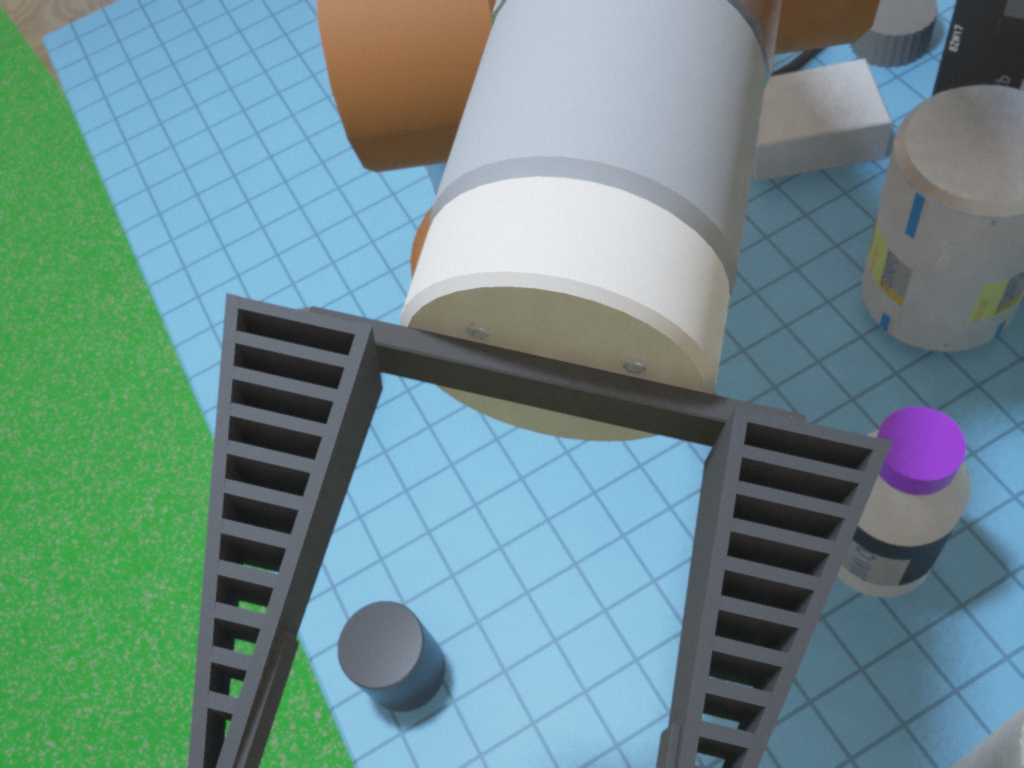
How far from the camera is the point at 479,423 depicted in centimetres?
51.0

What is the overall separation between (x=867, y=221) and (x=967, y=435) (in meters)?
0.14

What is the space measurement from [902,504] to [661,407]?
0.20m

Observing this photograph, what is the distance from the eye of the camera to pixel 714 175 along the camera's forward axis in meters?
0.21

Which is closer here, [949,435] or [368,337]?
[368,337]

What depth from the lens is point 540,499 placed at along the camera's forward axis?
0.48 metres

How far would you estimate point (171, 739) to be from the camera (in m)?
1.34

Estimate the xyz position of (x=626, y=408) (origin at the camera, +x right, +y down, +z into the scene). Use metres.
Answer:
(0.025, 0.005, 0.215)

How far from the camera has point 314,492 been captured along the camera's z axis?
194 millimetres

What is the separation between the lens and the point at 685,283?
0.20 m

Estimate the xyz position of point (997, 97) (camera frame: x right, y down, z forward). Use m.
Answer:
(0.208, -0.123, 0.423)

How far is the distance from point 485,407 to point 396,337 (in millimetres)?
38

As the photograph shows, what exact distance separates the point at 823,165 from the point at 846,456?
1.279ft

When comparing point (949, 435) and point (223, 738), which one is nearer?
point (223, 738)

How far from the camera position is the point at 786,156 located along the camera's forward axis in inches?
21.46

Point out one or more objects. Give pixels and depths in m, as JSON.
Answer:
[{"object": "cylinder", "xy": [391, 656], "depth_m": 0.411}, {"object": "can", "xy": [951, 222], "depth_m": 0.408}]

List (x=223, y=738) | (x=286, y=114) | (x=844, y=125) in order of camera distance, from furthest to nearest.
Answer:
(x=286, y=114) → (x=844, y=125) → (x=223, y=738)

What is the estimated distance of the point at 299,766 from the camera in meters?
1.30
